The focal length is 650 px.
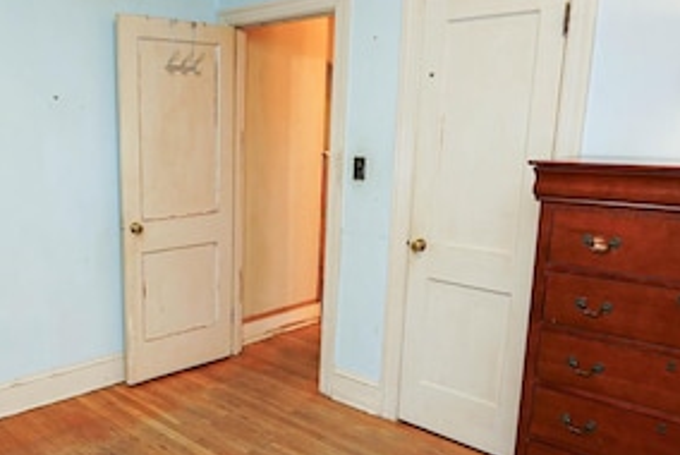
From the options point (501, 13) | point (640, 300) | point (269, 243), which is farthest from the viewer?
point (269, 243)

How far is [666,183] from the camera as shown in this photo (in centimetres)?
214

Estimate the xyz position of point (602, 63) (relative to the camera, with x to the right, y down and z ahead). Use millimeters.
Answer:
(938, -598, 2685)

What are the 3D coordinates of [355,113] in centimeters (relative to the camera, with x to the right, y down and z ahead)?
(5, -56, 337)

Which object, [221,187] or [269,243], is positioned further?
[269,243]

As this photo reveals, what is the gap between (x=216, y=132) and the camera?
12.6 feet

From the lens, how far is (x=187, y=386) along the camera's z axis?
11.8 ft

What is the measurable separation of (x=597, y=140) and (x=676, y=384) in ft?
3.19

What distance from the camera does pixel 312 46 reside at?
480 cm

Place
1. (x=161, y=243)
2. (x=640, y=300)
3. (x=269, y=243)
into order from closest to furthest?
(x=640, y=300)
(x=161, y=243)
(x=269, y=243)

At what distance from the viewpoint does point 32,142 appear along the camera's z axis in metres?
3.08

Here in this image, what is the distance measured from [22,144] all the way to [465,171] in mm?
2124

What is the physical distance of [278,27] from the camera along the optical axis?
4.52m

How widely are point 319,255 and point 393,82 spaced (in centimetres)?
217

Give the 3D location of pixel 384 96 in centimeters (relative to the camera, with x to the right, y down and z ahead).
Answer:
(18, -62, 327)

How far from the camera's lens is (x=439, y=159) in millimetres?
3121

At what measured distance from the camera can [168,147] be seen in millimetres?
3596

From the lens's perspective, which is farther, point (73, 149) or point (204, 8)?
point (204, 8)

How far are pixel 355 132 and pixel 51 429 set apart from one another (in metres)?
2.14

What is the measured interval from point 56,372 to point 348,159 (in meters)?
1.94

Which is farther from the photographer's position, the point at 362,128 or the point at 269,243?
the point at 269,243

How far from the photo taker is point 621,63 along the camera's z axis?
265cm

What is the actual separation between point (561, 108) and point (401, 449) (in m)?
1.62
